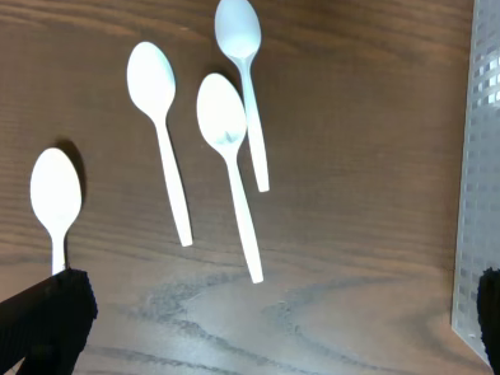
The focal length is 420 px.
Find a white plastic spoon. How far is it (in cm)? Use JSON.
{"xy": [55, 182], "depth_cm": 32.3}
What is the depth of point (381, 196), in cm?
34.2
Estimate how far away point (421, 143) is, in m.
0.349
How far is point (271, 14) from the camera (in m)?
0.350
